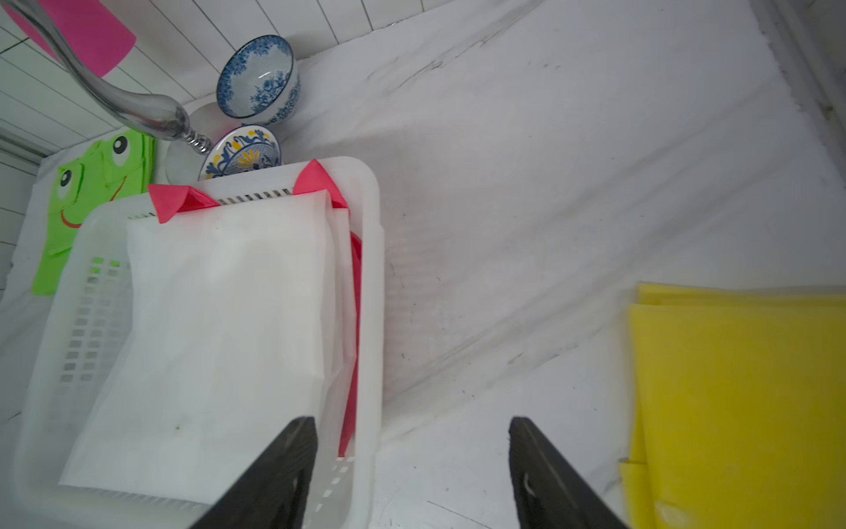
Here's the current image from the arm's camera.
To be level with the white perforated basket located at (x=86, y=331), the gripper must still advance 164 mm.
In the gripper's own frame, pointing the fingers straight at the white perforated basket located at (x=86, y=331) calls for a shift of 319 mm left and 95 mm down.
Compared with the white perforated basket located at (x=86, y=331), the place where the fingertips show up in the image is lower.
